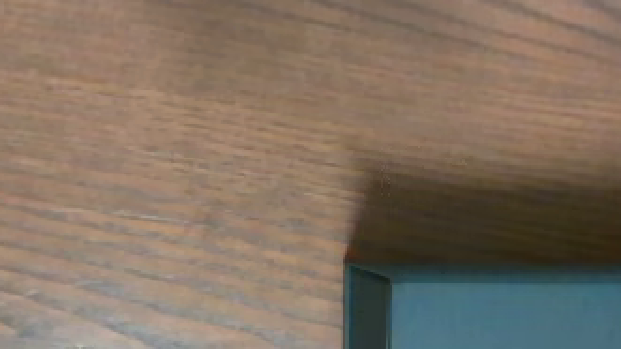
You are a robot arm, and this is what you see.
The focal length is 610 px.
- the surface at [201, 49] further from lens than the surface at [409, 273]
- Yes.
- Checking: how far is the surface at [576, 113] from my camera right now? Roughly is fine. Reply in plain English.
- The camera is 38 centimeters from the surface at [576, 113].
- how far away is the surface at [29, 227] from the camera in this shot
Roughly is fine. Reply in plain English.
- I'd say 31 centimeters.
